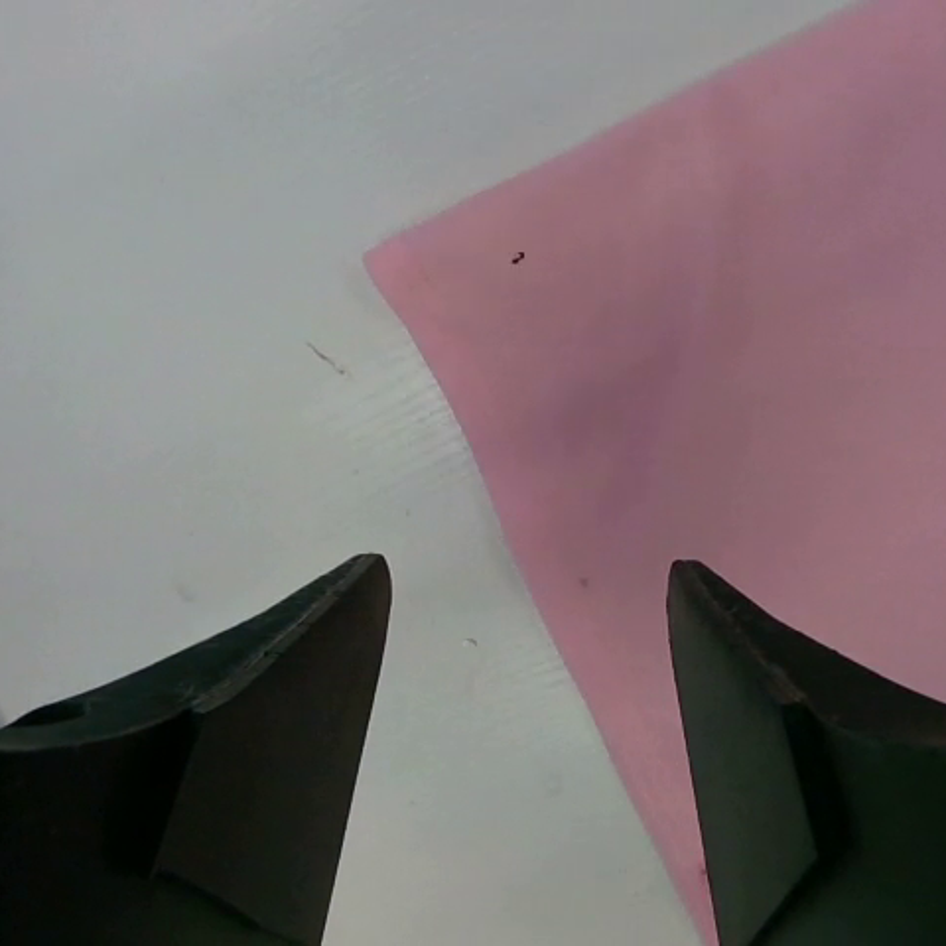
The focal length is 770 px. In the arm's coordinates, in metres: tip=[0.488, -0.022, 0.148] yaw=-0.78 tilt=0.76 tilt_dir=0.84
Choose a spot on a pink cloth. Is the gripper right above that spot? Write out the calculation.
Pink cloth: at (836, 334)
Spot straight below the gripper: (558, 489)
Offset right in the picture ~ 0.092 m
Offset up in the picture ~ 0.053 m
Picture right, in the arm's axes = (cos(yaw), sin(yaw)) = (cos(-0.78), sin(-0.78)) = (0.711, -0.703)
Picture up, in the arm's axes = (-sin(yaw), cos(yaw)) = (0.703, 0.711)
Move = offset right * picture right + offset up * picture up = 0.092 * (0.711, -0.703) + 0.053 * (0.703, 0.711) = (0.103, -0.027) m
Goal = tip + move = (0.488, -0.022) + (0.103, -0.027) = (0.591, -0.049) m
Length of the move = sqrt(0.103**2 + (-0.027)**2) = 0.106 m
Lined up (within 0.02 m)? 0.106 >= 0.02, so no
